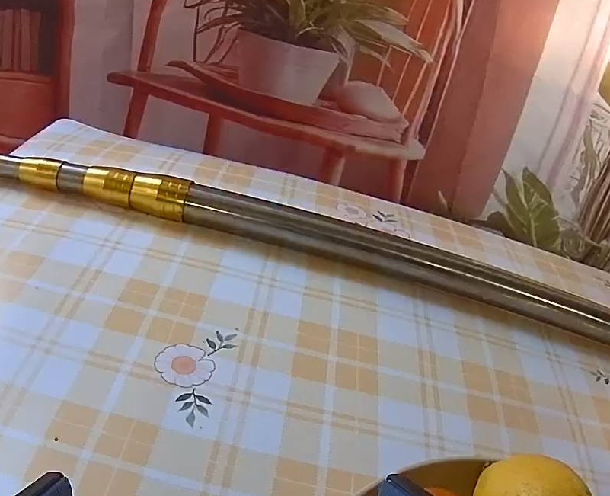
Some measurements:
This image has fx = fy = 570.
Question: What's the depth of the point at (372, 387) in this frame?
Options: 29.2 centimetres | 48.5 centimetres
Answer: 29.2 centimetres

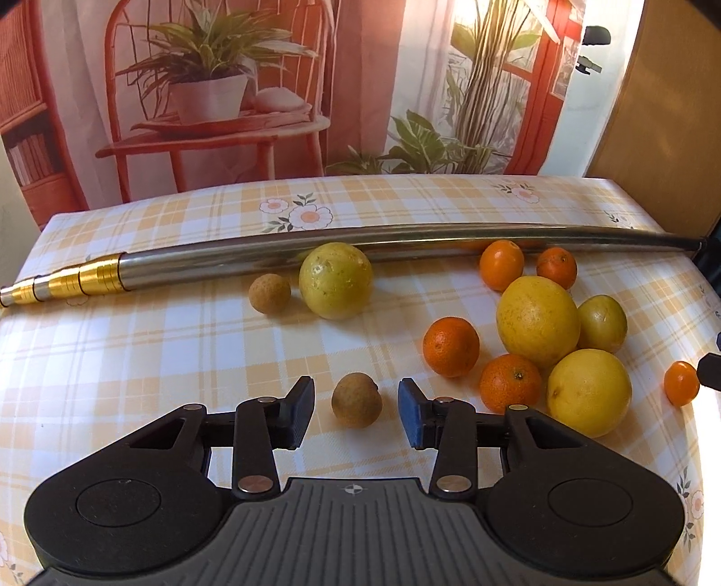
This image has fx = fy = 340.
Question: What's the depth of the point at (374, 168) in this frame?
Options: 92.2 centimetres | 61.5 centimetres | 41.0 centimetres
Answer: 61.5 centimetres

